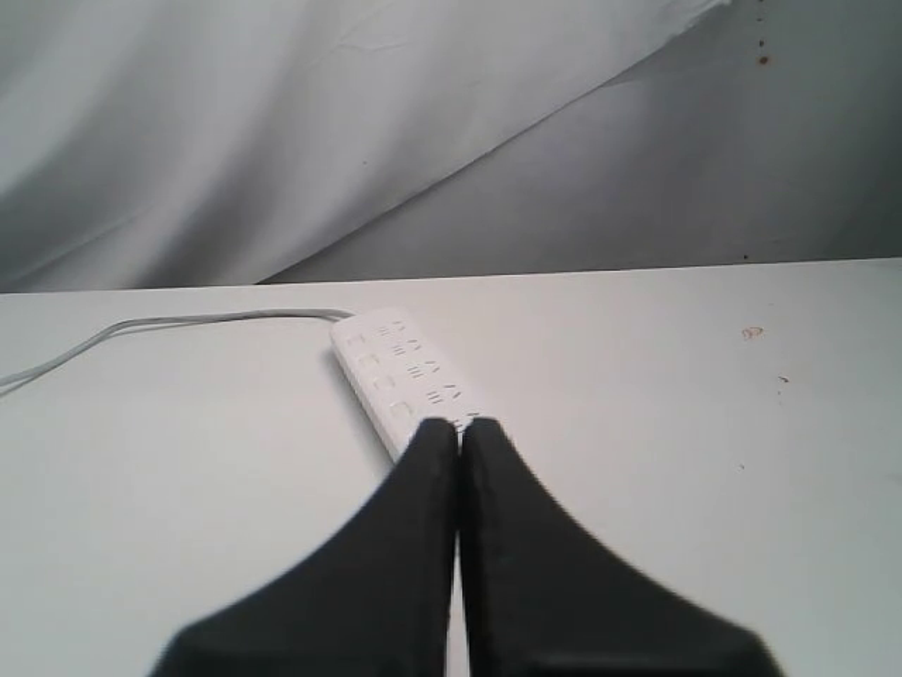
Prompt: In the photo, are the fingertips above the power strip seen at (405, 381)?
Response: no

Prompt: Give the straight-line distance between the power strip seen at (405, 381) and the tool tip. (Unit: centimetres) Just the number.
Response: 39.4

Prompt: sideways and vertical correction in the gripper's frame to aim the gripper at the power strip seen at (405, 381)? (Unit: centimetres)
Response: 3.1 to the left, then 15.5 down

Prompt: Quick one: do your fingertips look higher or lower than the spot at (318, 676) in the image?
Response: higher

